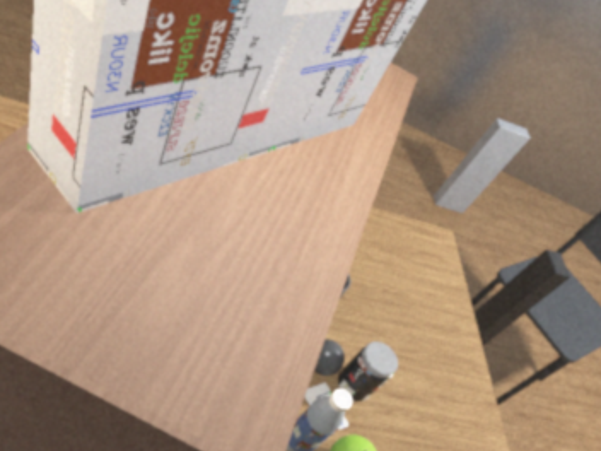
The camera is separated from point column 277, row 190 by 40.4 cm.
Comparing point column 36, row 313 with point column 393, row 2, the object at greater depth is point column 393, row 2.
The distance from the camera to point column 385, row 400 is 103.7 cm.
